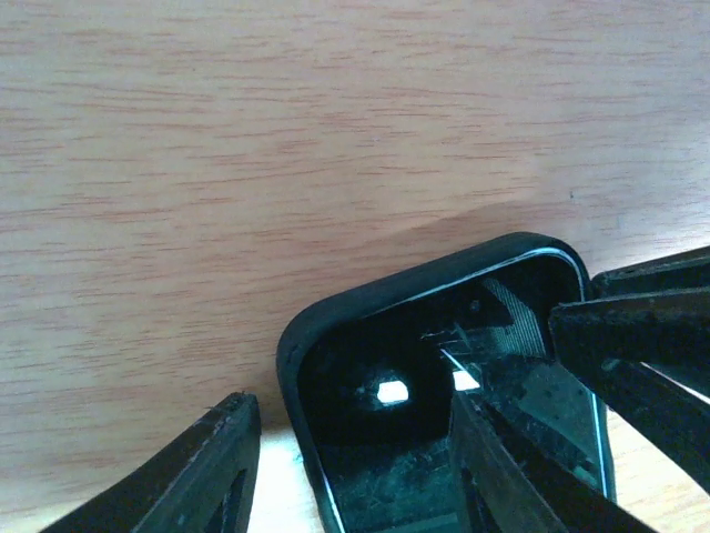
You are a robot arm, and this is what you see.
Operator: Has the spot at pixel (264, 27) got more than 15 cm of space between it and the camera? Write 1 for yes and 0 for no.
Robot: 0
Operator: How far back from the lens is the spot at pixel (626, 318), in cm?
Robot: 7.7 cm
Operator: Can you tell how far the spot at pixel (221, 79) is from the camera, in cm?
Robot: 8.3 cm
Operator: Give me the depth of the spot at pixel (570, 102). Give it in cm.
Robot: 10.4 cm
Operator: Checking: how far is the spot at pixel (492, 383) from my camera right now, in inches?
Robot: 4.1 in
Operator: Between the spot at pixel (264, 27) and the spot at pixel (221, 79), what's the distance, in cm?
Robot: 1.3 cm
